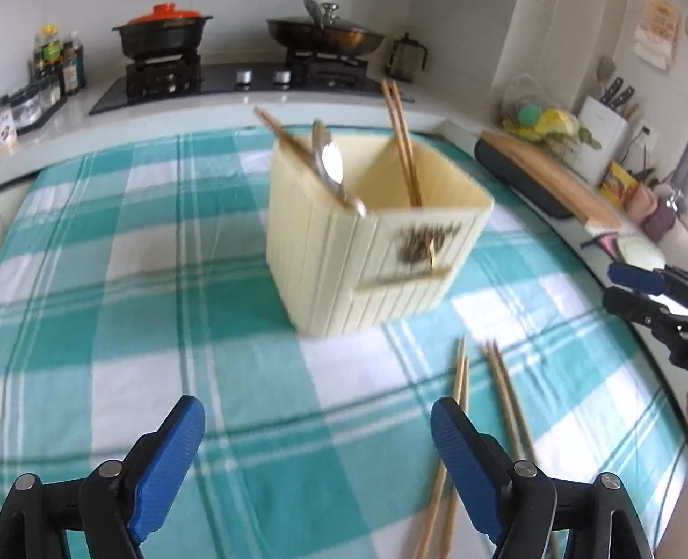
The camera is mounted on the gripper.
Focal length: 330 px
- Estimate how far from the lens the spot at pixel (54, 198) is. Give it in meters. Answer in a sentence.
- It's roughly 0.347 m from the lens.
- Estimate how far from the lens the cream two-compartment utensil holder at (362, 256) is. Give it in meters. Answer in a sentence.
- It's roughly 0.220 m from the lens.
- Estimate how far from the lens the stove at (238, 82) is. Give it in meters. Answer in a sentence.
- It's roughly 0.606 m from the lens.
